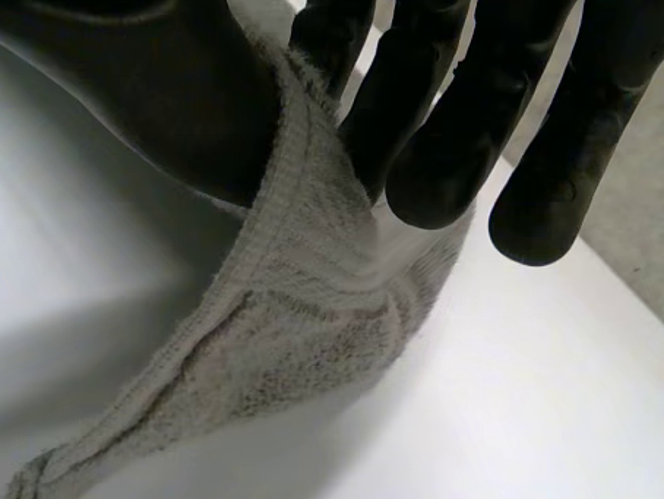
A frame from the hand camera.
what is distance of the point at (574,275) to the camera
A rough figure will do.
0.52m.

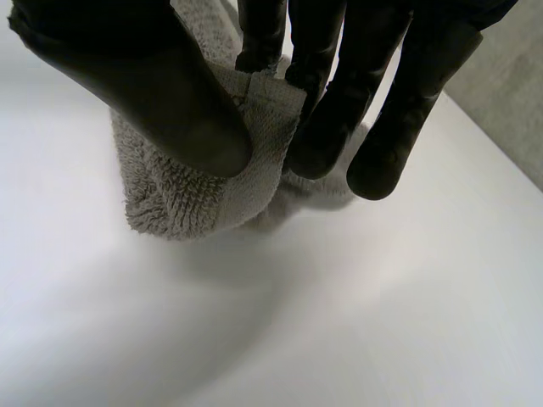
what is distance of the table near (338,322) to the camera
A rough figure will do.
0.29m.

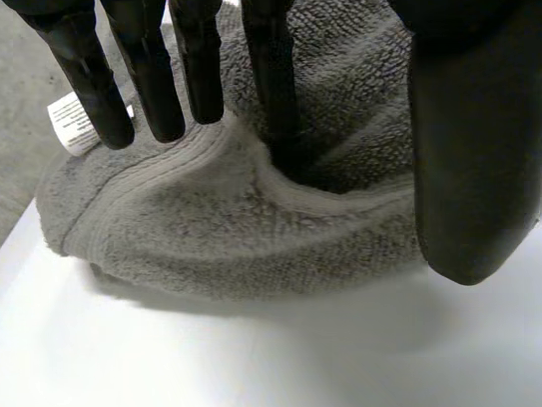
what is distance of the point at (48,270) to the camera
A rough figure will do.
0.43m.

